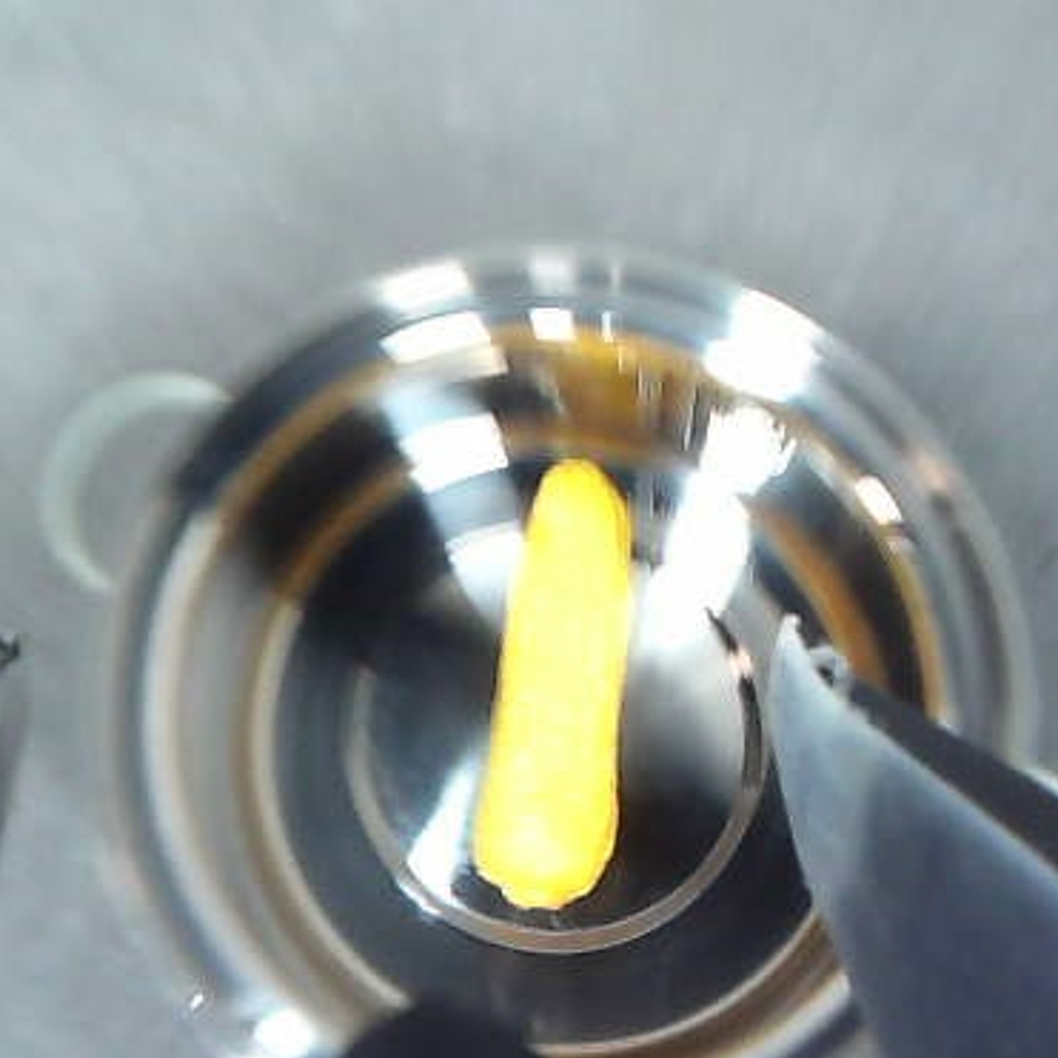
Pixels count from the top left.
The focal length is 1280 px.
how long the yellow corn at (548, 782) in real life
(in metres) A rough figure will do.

Somewhere around 0.13 m.

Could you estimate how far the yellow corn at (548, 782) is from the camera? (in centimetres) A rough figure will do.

Somewhere near 36 cm.

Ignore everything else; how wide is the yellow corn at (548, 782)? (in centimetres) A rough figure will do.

4 cm, roughly.

